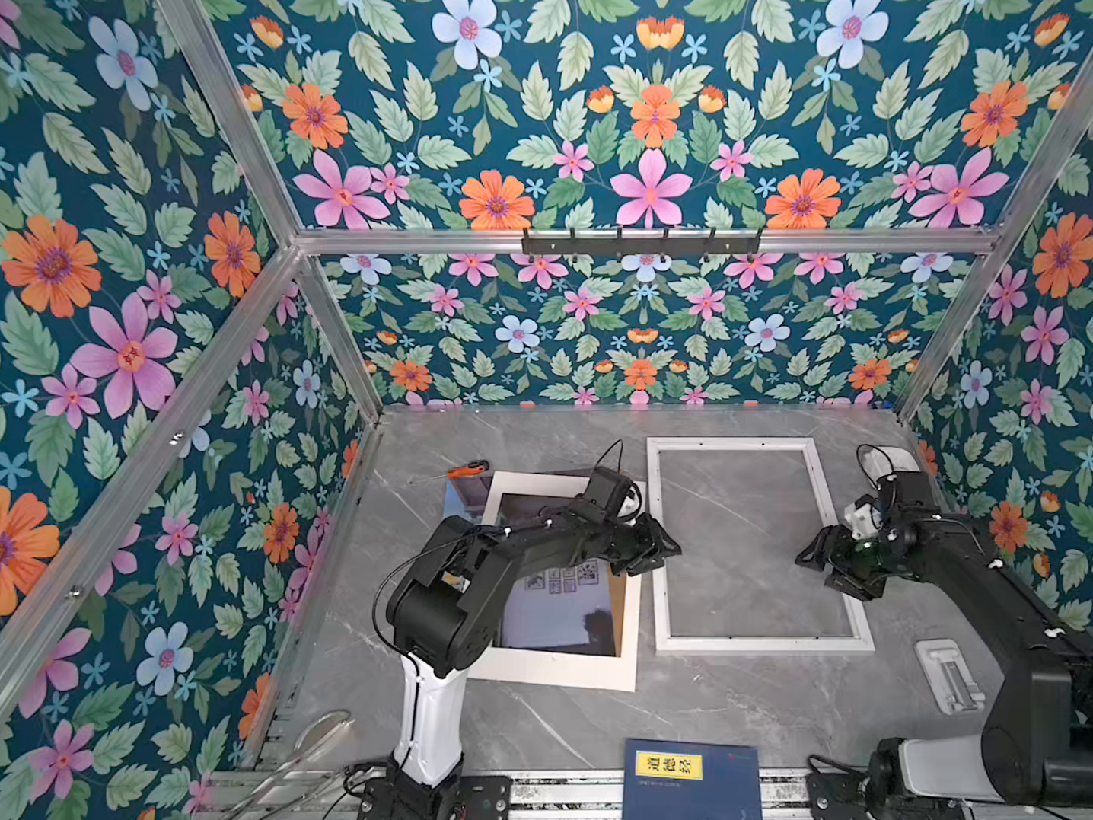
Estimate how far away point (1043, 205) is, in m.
0.88
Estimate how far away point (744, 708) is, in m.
0.83
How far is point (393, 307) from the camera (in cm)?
105.3
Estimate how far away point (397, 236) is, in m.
0.94
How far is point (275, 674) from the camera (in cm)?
91.6
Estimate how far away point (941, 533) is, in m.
0.60
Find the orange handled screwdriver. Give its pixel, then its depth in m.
(474, 467), 1.098 m
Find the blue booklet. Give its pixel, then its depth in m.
(681, 796), 0.754 m
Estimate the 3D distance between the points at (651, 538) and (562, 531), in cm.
19.6
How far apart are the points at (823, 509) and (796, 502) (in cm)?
5.0
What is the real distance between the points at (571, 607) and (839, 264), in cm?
76.5
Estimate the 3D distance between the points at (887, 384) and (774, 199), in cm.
52.7
